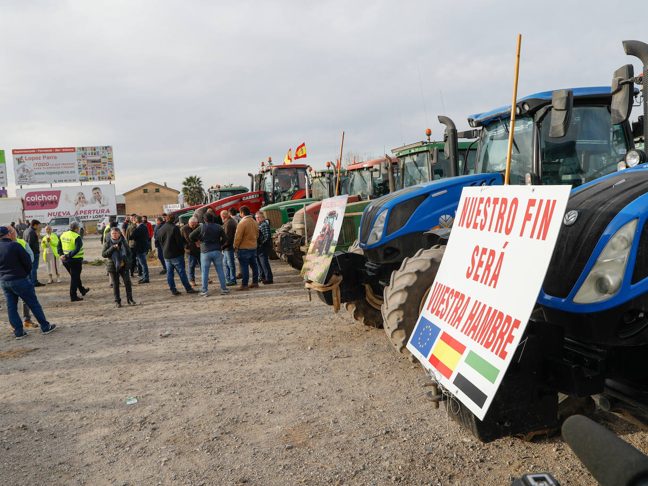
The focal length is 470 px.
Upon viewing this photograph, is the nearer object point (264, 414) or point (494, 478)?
point (494, 478)

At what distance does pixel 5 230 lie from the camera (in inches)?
292

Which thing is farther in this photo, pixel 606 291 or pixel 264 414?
pixel 264 414

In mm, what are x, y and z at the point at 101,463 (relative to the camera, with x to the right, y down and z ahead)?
(-1658, 1641, 3497)

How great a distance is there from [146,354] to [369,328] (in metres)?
3.00

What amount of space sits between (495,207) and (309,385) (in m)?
3.01

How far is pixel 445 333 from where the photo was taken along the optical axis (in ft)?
8.19

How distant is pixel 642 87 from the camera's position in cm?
331

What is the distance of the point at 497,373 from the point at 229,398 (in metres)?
3.17

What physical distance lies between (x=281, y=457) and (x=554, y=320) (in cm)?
213

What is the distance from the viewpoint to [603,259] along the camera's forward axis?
7.46 ft

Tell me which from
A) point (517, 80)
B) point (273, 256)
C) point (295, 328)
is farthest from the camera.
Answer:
point (273, 256)

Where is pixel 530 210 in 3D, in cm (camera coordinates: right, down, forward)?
(93, -15, 208)

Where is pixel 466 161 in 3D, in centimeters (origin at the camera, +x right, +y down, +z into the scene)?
(194, -112, 632)

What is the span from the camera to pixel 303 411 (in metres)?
4.11

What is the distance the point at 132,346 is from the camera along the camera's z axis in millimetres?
6550

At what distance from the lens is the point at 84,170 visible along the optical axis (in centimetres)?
4464

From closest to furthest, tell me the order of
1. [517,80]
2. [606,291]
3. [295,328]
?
[606,291] < [517,80] < [295,328]

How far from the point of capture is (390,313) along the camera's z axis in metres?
4.03

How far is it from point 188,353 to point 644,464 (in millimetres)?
5780

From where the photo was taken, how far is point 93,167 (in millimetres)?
45164

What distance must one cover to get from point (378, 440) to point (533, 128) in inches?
141

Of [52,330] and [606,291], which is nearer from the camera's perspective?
[606,291]
